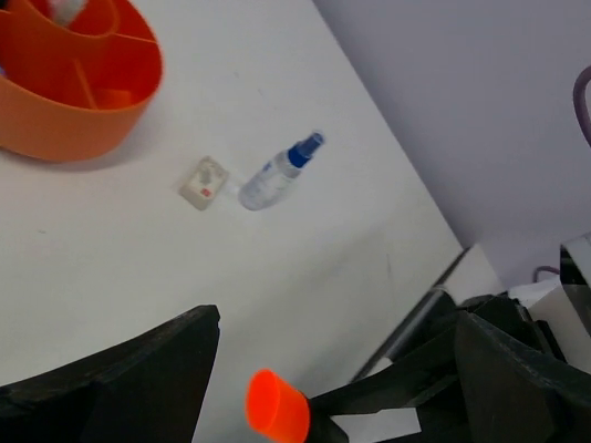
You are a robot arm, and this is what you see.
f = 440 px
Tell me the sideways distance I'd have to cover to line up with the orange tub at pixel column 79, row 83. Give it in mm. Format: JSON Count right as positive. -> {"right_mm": -195}
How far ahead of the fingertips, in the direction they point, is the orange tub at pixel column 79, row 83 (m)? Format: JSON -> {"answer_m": 0.221}
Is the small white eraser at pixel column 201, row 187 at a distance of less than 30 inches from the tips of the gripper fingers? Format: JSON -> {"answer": true}
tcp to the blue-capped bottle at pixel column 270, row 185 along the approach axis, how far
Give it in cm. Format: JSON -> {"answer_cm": 28.2}
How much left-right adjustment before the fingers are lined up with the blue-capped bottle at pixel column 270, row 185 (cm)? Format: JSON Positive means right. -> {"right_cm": -8.2}
